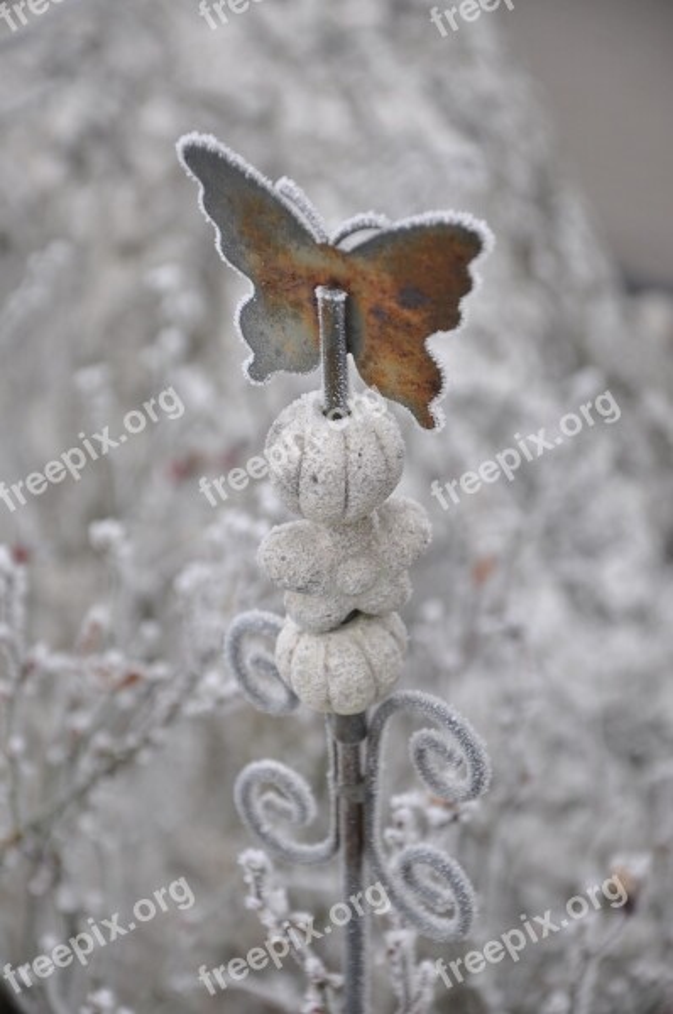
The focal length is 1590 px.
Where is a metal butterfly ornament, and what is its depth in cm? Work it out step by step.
Position in the image: (350, 262)
Edges: (178, 151), (452, 330)
Apparent size = sqrt((452 - 178)**2 + (330 - 151)**2) = 327 px
Physical size ~ 9.6 cm
Depth = focal length * physical size / apparent size = 1590 * 9.6 / 327 = 46.7 cm
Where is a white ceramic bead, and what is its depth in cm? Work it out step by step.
Position in the image: (345, 565)
Edges: (274, 583), (428, 538)
Apparent size = sqrt((428 - 274)**2 + (583 - 538)**2) = 160 px
Physical size ~ 5.0 cm
Depth = focal length * physical size / apparent size = 1590 * 5.0 / 160 = 49.7 cm
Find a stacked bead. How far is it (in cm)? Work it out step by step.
Position in the image: (340, 555)
Edges: (320, 392), (347, 714)
Apparent size = sqrt((347 - 320)**2 + (714 - 392)**2) = 323 px
Physical size ~ 10.1 cm
Depth = focal length * physical size / apparent size = 1590 * 10.1 / 323 = 49.7 cm
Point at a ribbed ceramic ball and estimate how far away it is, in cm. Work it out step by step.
Position in the image: (333, 460)
Edges: (266, 450), (401, 472)
Apparent size = sqrt((401 - 266)**2 + (472 - 450)**2) = 137 px
Physical size ~ 4.1 cm
Depth = focal length * physical size / apparent size = 1590 * 4.1 / 137 = 47.6 cm
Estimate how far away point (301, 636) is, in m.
0.51
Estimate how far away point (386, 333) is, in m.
0.47
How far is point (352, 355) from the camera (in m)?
0.49
